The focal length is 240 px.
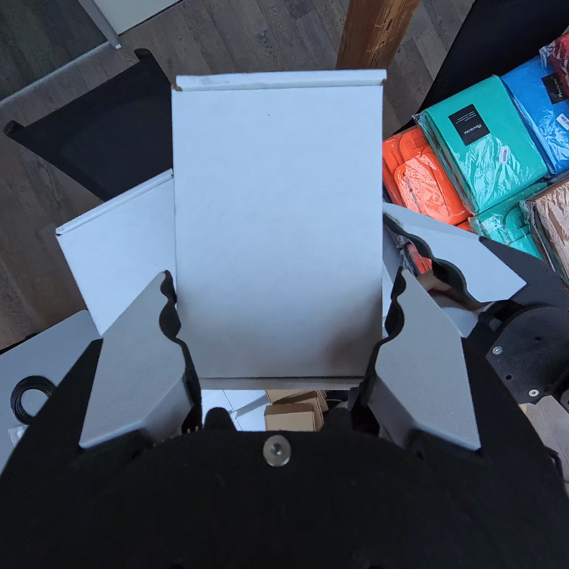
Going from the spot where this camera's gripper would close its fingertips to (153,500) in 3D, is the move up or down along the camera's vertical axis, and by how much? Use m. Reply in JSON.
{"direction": "down", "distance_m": 0.054}

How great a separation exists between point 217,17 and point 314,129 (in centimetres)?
238.8

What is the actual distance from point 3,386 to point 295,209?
150.0 cm

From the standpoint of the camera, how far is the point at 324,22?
5.376 feet

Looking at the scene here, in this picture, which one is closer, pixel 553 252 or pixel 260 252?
pixel 260 252

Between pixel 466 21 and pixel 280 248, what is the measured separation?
113.1 centimetres

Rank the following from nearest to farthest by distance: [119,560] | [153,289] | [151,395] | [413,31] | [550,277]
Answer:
1. [119,560]
2. [151,395]
3. [153,289]
4. [550,277]
5. [413,31]

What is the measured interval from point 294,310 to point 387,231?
3.101 feet

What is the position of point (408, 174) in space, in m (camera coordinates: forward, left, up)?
(0.763, -0.397, 0.351)

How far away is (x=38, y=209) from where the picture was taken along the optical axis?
1.713 meters

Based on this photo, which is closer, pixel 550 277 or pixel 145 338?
pixel 145 338

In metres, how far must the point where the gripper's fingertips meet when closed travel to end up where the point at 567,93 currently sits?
1.165

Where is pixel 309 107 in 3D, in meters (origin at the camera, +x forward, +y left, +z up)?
(0.120, -0.013, 0.089)

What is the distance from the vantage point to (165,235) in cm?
18.9

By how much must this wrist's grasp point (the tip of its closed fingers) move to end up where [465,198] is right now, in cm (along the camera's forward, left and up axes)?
(59.2, -56.6, 25.4)

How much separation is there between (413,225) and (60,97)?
2621mm

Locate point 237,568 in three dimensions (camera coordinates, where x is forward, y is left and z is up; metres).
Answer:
(0.037, 0.007, -0.044)

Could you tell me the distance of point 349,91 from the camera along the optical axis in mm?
119

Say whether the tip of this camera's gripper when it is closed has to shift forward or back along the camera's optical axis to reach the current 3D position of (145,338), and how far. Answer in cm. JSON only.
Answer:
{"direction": "back", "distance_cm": 7.0}

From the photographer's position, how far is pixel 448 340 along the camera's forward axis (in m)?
0.080

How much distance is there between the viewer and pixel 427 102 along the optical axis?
3.221 feet

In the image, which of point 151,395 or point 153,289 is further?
point 153,289

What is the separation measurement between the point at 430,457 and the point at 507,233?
963 millimetres

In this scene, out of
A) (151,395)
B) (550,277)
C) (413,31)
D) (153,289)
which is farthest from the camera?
(413,31)

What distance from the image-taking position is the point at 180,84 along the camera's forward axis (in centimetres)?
12.0

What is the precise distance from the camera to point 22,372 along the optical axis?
3.179 ft

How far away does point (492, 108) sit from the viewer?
0.725m
